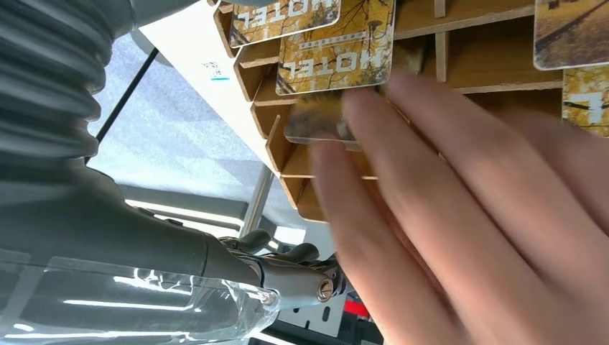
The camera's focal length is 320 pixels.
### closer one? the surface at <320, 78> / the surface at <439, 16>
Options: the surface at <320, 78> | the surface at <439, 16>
the surface at <439, 16>

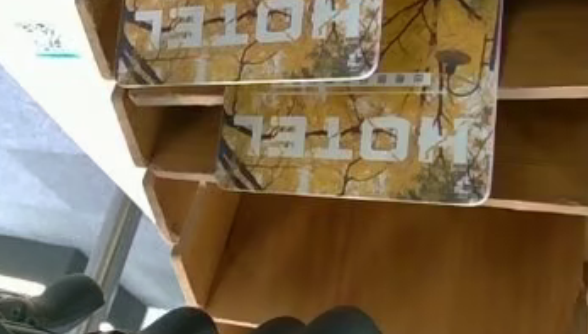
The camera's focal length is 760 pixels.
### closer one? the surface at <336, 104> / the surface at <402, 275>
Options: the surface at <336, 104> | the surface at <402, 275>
the surface at <336, 104>

